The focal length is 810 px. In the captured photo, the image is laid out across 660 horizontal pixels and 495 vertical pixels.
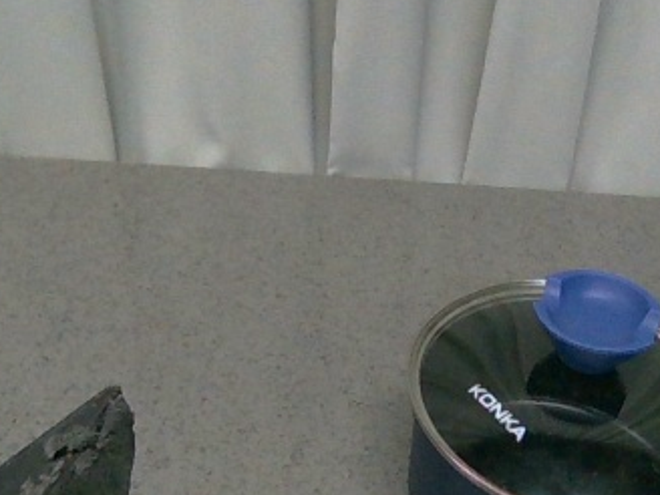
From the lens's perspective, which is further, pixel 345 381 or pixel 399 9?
pixel 399 9

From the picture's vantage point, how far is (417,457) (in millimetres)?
382

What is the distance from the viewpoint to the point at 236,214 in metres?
0.680

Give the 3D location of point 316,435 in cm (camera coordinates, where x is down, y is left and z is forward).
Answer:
(10.9, 0.7, 46.5)

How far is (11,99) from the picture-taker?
73.2cm

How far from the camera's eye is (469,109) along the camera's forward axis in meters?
0.704

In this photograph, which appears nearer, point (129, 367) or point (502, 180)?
point (129, 367)

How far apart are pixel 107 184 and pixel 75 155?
6.4 cm

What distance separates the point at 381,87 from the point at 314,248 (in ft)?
0.502

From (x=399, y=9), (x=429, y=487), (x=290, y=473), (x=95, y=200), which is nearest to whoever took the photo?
(x=429, y=487)

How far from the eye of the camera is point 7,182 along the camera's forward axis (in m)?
0.717

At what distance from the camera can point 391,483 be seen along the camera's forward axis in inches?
17.09

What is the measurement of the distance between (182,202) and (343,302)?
19.4cm

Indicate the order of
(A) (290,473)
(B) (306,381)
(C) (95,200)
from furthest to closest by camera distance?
1. (C) (95,200)
2. (B) (306,381)
3. (A) (290,473)

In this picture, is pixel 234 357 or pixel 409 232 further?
pixel 409 232

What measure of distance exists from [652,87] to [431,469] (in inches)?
17.70

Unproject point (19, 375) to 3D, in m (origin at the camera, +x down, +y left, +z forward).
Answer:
(0.079, 0.190, 0.505)

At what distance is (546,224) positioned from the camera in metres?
0.682

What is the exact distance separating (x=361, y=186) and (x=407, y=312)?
190 millimetres

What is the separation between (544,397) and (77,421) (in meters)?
0.308

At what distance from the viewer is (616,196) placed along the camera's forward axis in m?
0.727

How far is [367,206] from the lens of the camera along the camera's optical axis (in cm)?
69.7

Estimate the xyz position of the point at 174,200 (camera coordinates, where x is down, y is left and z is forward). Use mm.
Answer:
(-40, 132, 697)
